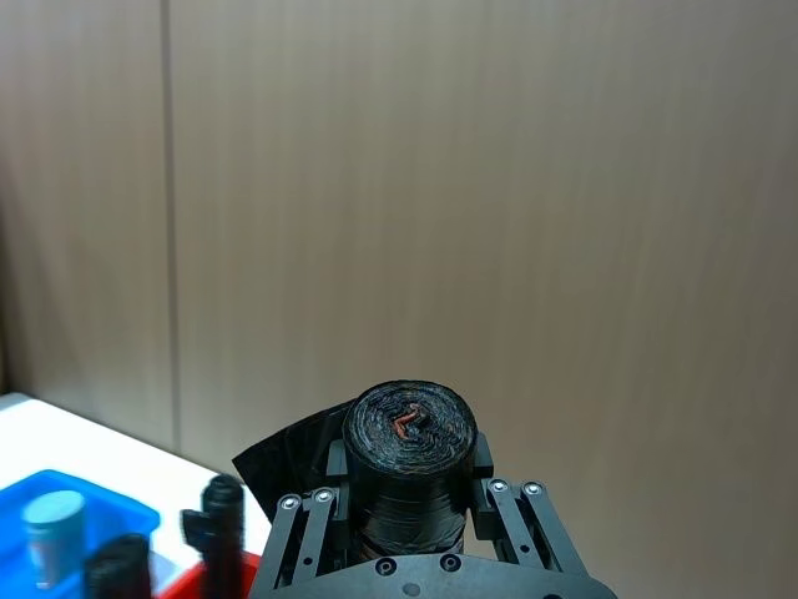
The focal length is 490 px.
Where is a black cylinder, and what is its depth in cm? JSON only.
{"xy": [408, 429], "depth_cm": 13.7}
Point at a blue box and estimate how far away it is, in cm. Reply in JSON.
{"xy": [115, 514], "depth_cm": 50.8}
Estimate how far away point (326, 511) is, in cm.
12.9
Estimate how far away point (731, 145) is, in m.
0.375
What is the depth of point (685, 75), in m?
0.379
